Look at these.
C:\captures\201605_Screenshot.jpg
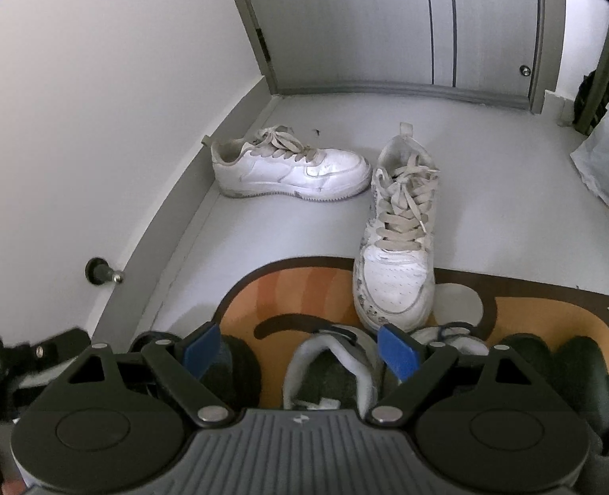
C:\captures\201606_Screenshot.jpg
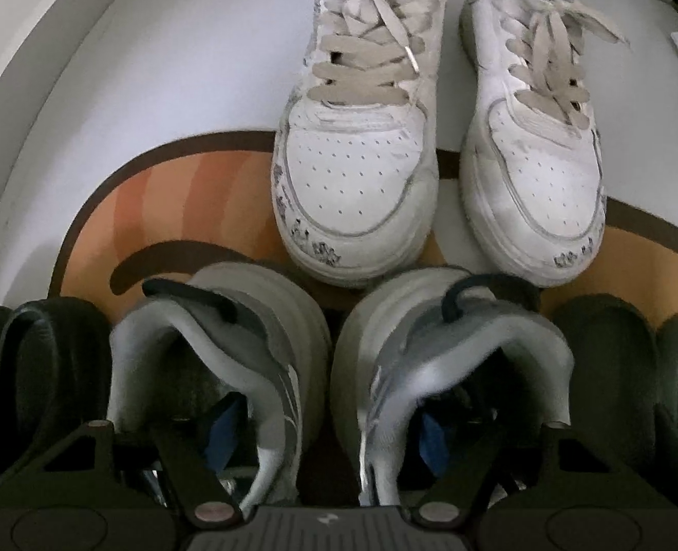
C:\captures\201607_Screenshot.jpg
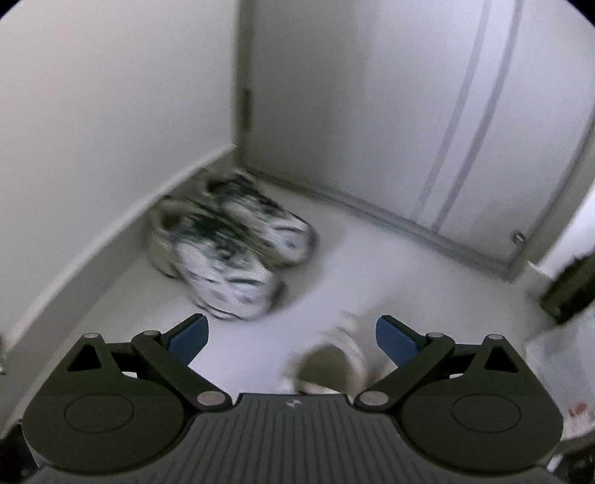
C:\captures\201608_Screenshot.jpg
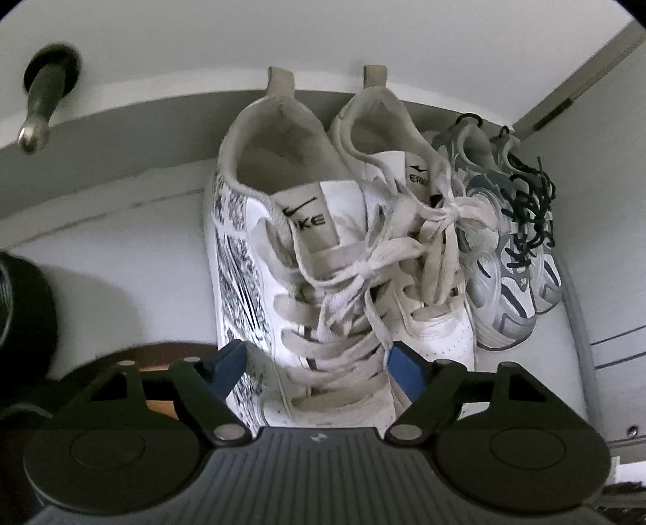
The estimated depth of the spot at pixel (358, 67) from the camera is 18.9 centimetres.
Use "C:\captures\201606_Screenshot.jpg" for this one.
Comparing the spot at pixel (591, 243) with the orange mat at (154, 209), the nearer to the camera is the spot at pixel (591, 243).
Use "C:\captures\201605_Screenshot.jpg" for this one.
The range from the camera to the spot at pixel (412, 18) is 47.4 centimetres.
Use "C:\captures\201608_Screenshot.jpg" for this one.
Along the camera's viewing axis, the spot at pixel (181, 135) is 16.7 centimetres out.
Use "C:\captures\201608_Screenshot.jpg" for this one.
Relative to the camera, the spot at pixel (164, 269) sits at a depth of 17.7 centimetres.
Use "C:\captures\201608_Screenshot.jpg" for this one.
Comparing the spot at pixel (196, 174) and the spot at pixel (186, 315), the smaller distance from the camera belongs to the spot at pixel (186, 315).
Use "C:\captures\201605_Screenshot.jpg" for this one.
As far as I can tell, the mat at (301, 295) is 39.7 centimetres from the camera.
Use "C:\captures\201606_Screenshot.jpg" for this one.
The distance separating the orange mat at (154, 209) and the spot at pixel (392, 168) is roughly 18.0 centimetres.
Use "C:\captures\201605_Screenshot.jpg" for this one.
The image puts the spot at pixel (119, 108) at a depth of 35.8 centimetres.
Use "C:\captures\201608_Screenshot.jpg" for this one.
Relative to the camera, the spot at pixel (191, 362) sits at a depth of 9.1 centimetres.
